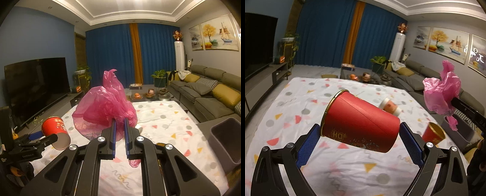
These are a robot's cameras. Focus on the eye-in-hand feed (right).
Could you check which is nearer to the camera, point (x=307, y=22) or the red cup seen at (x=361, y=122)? the red cup seen at (x=361, y=122)
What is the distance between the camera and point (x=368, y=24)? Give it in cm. 263.5 cm
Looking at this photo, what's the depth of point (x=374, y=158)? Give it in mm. 221 mm
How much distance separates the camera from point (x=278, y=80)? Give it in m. 1.227 m
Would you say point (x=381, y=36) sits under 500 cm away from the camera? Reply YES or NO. YES
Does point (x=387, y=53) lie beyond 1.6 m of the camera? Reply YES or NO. YES
